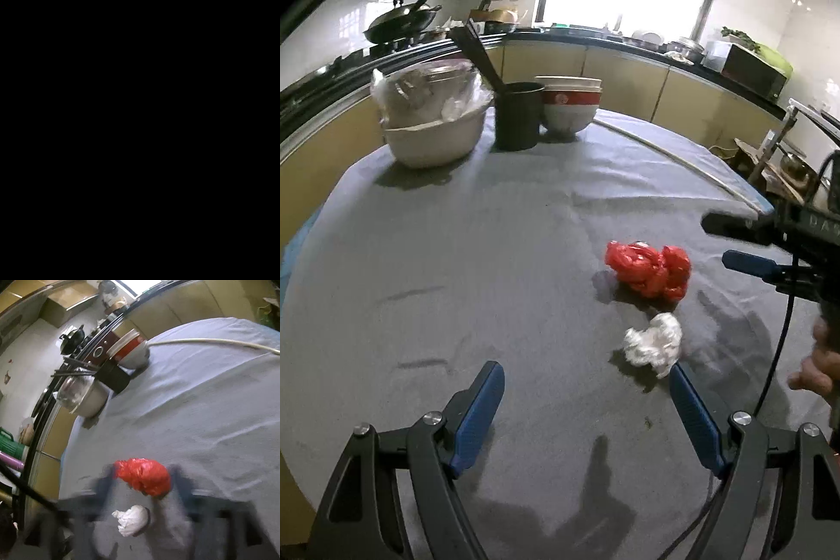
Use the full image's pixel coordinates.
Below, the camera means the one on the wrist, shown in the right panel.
Question: How far back from the lens is the crumpled red plastic bag seen at (x=648, y=269)?
(1) 0.22 meters
(2) 0.90 meters
(3) 0.45 meters
Answer: (1) 0.22 meters

Question: How far back from the lens is point (x=712, y=93)?
(1) 2.17 meters
(2) 0.99 meters
Answer: (2) 0.99 meters

Question: How far back from the lens is the black pot seen at (x=516, y=114)?
(1) 1.14 meters
(2) 0.62 meters
(3) 2.10 meters
(4) 0.34 meters
Answer: (4) 0.34 meters

Question: How far back from the lens is the grey tablecloth seen at (x=457, y=259)?
(1) 0.35 meters
(2) 0.25 meters
(3) 0.50 meters
Answer: (2) 0.25 meters

Question: How far back from the lens is the pale basin seen at (x=435, y=134)?
(1) 0.28 meters
(2) 0.14 meters
Answer: (1) 0.28 meters

Question: How far back from the lens is the thin white tube seen at (x=672, y=155)?
(1) 0.44 meters
(2) 0.80 meters
Answer: (1) 0.44 meters

